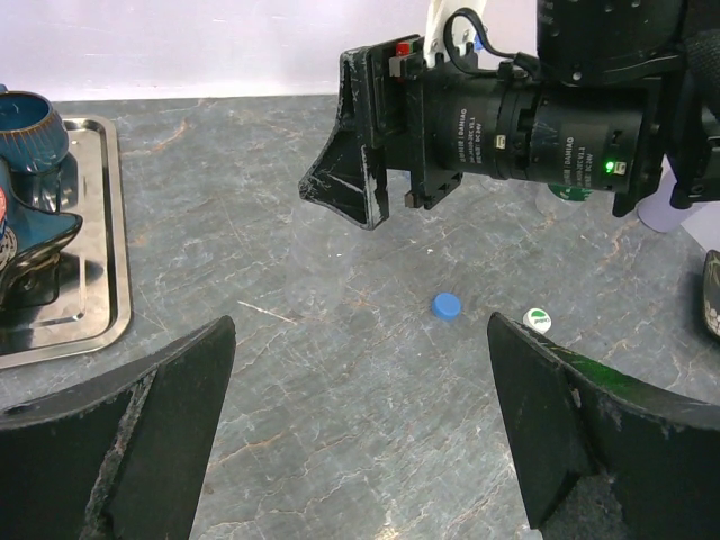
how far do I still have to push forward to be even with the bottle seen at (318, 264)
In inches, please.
8.9 in
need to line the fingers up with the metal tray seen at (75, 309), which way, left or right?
Left
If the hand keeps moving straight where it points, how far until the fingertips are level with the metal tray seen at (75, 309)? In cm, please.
16.2 cm
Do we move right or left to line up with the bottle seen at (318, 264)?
Left
